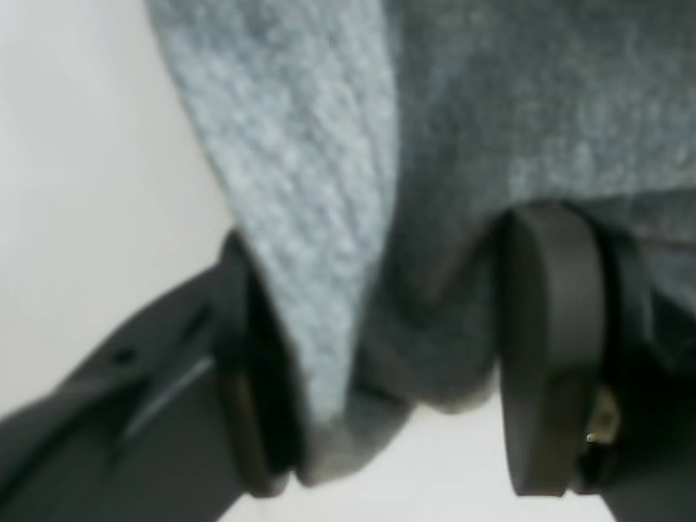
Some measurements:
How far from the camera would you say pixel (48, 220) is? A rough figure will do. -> The camera sees pixel (48, 220) at a depth of 139 mm.
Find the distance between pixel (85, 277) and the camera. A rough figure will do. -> Relative to the camera, pixel (85, 277) sits at a depth of 141 mm.
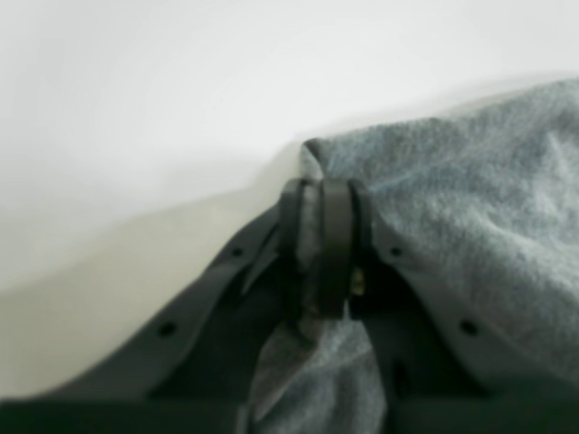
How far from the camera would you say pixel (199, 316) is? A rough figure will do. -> The camera sees pixel (199, 316) at a depth of 66 mm.
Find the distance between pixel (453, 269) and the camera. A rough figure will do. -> Relative to the camera, pixel (453, 269) sits at a depth of 126 mm.
